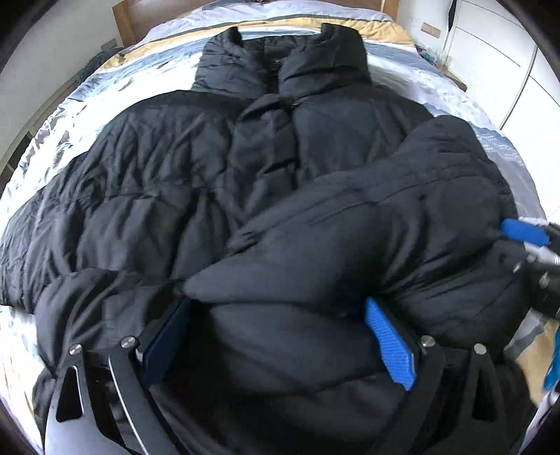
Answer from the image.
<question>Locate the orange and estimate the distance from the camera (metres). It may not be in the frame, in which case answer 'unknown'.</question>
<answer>unknown</answer>
